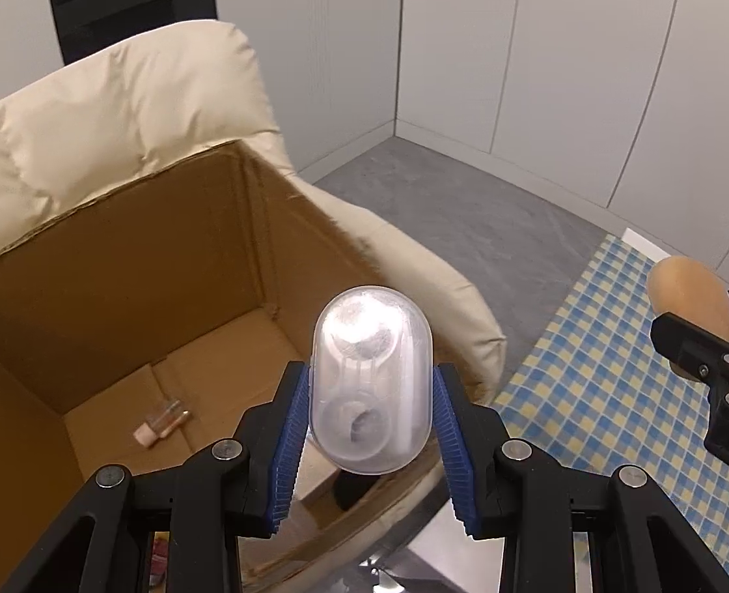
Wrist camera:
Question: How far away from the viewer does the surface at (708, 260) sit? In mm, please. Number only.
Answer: 972

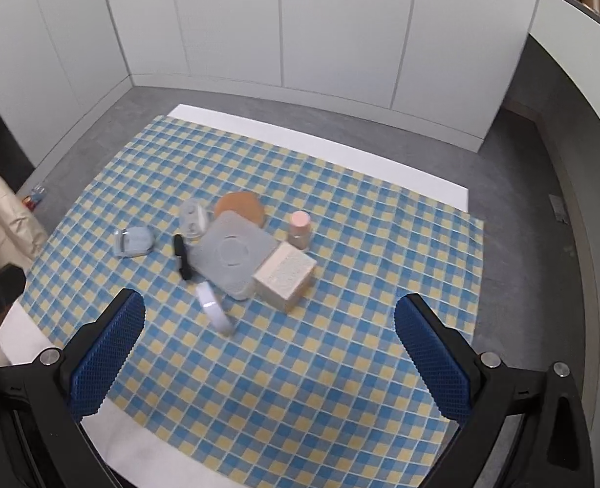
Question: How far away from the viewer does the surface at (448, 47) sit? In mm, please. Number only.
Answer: 796

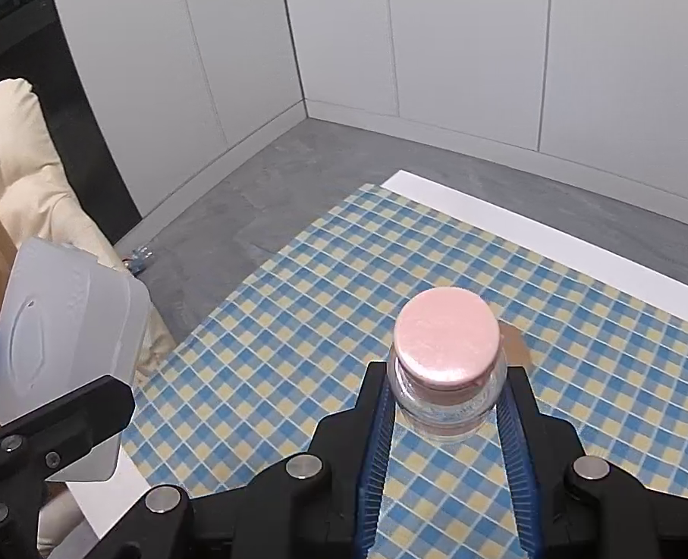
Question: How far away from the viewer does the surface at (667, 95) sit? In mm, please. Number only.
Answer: 836

